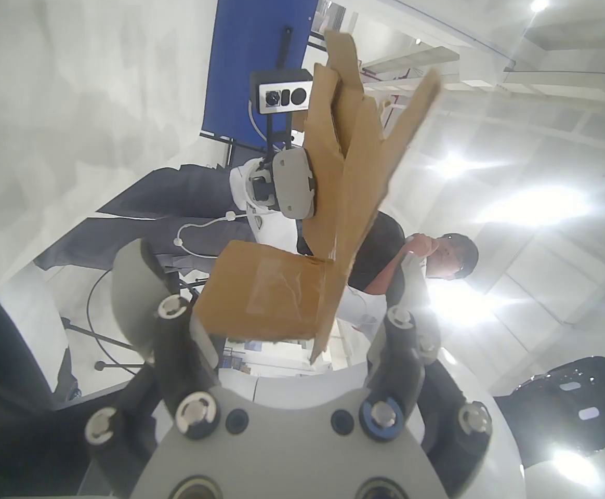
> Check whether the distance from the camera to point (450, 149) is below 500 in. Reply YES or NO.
YES
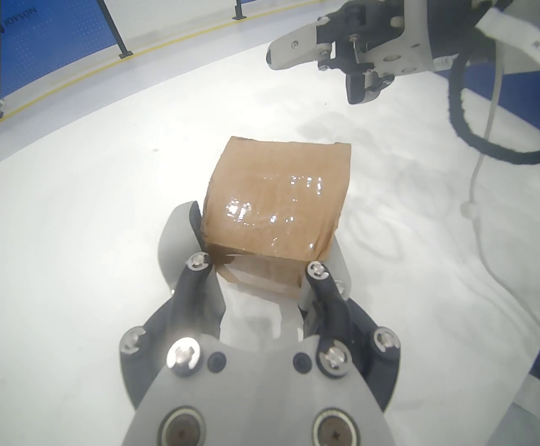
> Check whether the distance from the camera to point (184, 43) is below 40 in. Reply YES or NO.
NO
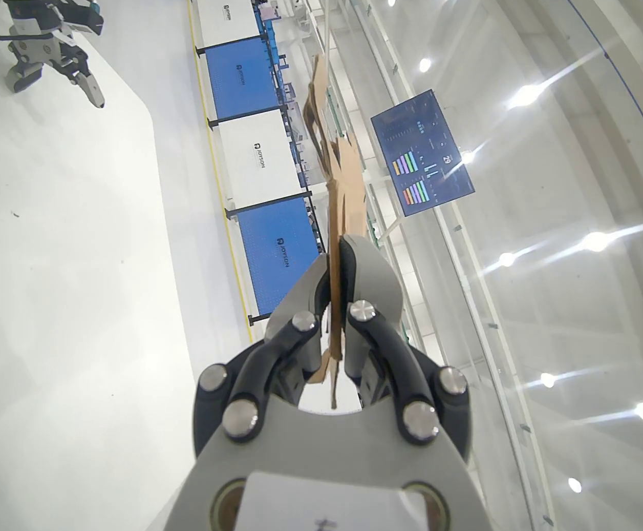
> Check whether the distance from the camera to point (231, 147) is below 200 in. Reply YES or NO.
YES
